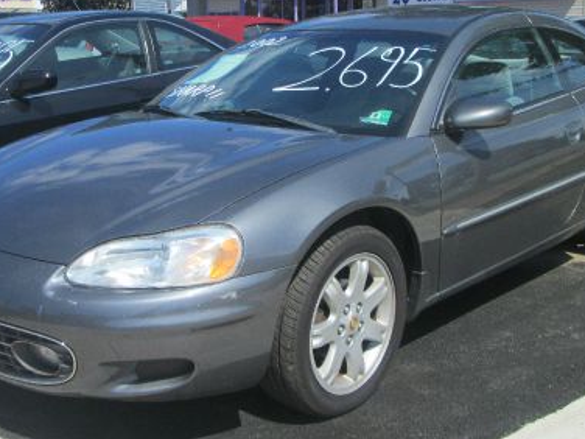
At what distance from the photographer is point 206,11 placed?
1085 inches

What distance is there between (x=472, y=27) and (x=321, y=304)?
1.67 meters

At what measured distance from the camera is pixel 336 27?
4.25 meters

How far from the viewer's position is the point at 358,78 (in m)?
3.79

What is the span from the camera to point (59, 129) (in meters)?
4.06

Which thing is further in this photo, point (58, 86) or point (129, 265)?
point (58, 86)

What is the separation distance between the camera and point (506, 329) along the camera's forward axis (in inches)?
159

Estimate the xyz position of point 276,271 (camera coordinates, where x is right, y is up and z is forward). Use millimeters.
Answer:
(-55, -174, 2807)

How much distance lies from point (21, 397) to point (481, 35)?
261cm

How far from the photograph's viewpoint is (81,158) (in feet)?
11.2

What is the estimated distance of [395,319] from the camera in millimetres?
3343

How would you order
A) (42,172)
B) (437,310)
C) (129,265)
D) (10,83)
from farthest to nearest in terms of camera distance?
(10,83), (437,310), (42,172), (129,265)

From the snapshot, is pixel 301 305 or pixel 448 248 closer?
pixel 301 305

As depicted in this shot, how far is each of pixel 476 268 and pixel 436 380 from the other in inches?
22.8

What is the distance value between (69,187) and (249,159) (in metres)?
0.69

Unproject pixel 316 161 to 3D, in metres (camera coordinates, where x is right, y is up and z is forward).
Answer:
(0.09, 0.22, 3.14)

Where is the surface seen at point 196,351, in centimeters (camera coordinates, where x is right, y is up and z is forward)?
(-31, -42, 271)

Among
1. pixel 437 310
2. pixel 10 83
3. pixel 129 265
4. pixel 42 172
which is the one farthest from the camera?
pixel 10 83

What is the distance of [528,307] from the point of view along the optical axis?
4.33 meters

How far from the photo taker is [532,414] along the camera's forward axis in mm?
3166

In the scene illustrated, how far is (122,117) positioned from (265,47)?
0.84 metres

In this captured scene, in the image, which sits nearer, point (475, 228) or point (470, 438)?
point (470, 438)

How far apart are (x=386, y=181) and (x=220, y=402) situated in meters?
1.08
